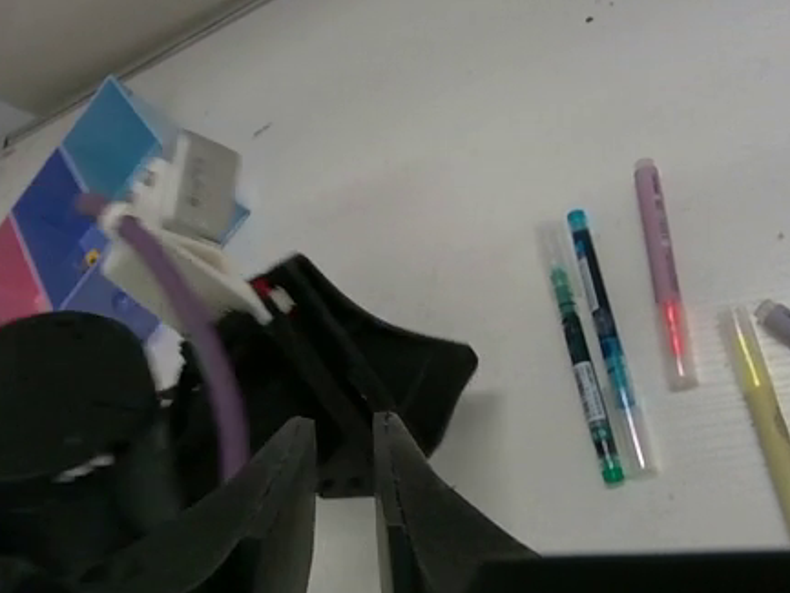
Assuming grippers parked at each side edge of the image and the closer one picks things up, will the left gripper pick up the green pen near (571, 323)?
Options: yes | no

no

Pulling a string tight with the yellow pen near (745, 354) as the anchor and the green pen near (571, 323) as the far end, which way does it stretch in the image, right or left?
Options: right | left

left

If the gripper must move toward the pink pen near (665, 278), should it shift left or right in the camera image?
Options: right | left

right

